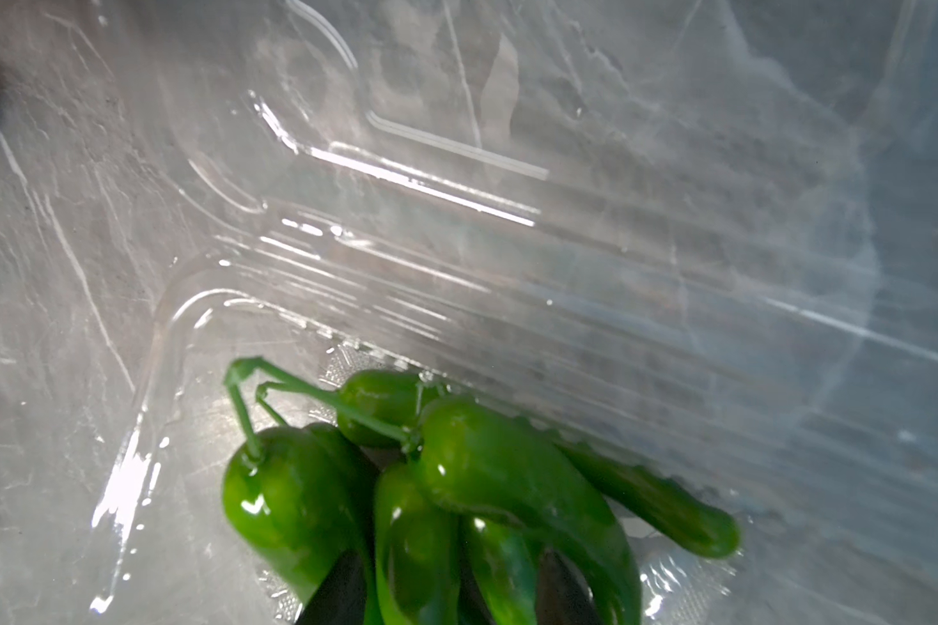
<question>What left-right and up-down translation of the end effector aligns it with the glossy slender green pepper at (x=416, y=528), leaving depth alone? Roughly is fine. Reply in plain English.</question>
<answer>In the wrist camera view, aligning the jaws with the glossy slender green pepper at (x=416, y=528) takes a move of 8 mm left and 4 mm up.</answer>
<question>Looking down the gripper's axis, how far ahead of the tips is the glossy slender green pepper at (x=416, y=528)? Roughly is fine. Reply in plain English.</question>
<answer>In the gripper's forward direction, the gap from the tips to the glossy slender green pepper at (x=416, y=528) measures 8 mm.</answer>
